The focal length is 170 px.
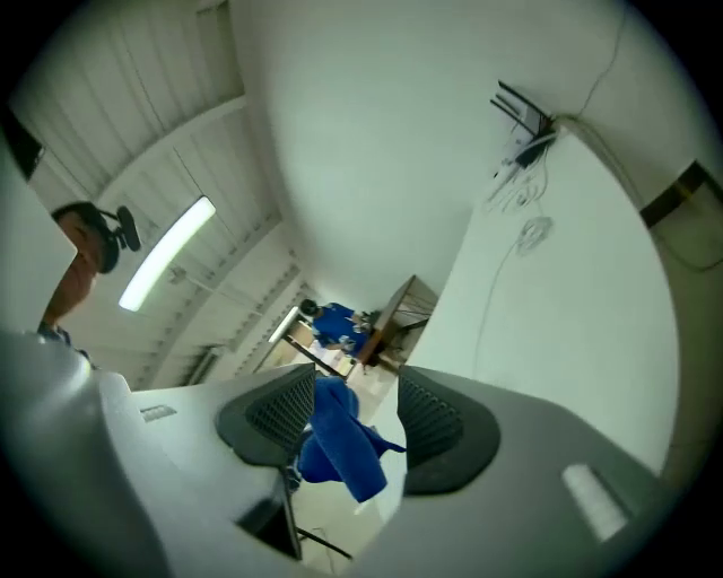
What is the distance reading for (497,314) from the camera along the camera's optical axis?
276 mm

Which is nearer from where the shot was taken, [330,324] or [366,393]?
[330,324]

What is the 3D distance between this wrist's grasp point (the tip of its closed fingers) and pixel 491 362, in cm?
26.3

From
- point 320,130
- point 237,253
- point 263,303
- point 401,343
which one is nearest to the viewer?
point 320,130

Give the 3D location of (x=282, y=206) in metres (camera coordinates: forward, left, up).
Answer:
(2.113, 1.049, 1.090)

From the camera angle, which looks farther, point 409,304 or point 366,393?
point 366,393

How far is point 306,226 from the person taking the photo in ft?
7.128

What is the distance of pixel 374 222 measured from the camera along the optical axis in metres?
1.406

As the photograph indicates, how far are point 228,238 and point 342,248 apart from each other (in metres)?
1.581

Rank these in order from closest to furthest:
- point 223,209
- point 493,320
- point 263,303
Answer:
point 493,320 → point 223,209 → point 263,303

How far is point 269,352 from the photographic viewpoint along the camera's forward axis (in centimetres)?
464.8

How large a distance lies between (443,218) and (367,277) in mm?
1397

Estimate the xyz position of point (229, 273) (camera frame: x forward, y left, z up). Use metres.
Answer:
(2.072, 1.828, 0.158)

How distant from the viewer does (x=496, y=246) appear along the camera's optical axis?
0.399 meters

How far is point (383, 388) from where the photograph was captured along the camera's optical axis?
2.458 meters

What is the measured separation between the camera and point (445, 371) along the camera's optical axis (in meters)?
0.326

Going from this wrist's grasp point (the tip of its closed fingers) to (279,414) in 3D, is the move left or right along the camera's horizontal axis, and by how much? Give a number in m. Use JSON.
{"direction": "left", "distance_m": 0.027}

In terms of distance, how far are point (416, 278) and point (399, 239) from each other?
474 millimetres

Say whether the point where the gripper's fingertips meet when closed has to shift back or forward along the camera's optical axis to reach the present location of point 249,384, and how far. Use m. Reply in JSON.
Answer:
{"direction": "back", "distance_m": 0.052}

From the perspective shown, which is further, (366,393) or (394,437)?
(366,393)

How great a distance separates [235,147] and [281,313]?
442.1 centimetres

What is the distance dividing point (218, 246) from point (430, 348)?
8.504ft

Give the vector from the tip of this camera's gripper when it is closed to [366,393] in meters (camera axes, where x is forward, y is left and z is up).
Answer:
(2.822, -0.150, -2.025)

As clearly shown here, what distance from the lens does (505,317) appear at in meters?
0.250

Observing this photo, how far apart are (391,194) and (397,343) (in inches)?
103.10

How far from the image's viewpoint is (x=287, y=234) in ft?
9.351

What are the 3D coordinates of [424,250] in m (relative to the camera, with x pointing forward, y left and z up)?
(1.305, -0.524, 0.281)
